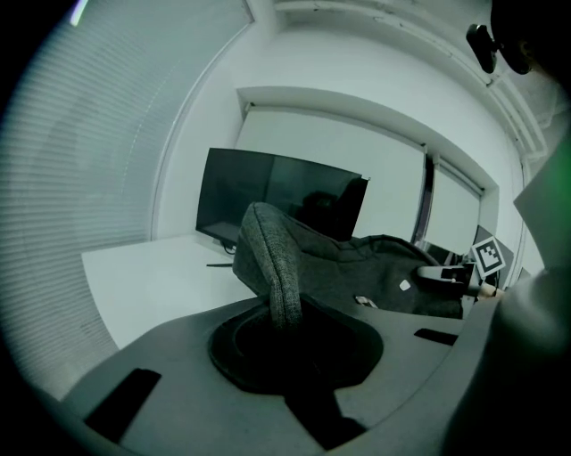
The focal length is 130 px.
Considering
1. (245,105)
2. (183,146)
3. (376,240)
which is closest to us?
(376,240)

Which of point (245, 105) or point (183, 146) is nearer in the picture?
point (183, 146)

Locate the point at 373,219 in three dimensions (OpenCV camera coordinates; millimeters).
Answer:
(488, -46, 691)

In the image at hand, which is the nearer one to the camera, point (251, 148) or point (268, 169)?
point (268, 169)

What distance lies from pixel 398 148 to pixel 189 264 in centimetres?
127.1

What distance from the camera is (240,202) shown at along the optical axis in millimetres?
469

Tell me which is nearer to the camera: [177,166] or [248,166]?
[248,166]

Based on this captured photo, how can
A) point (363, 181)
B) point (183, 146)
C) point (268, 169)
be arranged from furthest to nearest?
point (183, 146)
point (268, 169)
point (363, 181)

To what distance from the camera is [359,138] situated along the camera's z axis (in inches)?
26.59

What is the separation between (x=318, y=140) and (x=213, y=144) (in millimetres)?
629

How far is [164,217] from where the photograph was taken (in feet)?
1.738

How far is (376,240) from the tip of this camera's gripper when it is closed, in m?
0.306

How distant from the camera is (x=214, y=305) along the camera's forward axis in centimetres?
31.0

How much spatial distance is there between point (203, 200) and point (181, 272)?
0.967ft

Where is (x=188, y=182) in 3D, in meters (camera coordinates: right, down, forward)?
(-0.532, -0.245, 0.610)

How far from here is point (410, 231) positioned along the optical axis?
65.5 cm

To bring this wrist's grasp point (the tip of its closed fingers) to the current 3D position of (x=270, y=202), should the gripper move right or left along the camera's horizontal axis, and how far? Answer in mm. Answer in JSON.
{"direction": "left", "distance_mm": 64}

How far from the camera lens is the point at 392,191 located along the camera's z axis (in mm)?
665

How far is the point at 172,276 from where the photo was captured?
13.52 inches

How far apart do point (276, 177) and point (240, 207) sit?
16.9 centimetres

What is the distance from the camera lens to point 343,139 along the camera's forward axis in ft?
2.274

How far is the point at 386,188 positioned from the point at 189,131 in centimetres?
111.6

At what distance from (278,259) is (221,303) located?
34.3 cm

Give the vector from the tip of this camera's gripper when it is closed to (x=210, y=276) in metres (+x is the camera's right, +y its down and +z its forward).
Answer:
(-0.280, 0.120, 0.311)

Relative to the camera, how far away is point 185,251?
51.2cm

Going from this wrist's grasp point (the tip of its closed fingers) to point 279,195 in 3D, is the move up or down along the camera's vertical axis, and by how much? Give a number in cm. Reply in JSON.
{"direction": "up", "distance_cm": 15.9}

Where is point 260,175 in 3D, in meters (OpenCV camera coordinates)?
(-0.094, -0.177, 0.438)
